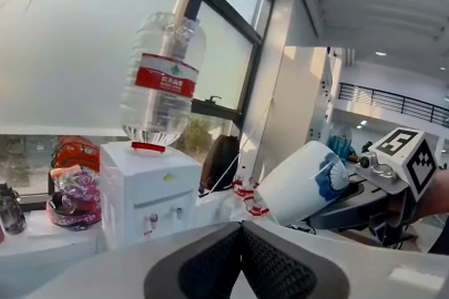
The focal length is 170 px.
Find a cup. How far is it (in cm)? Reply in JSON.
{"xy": [310, 179], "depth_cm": 16.9}
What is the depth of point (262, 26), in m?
1.694
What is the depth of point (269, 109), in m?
1.634
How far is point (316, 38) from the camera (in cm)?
254.2
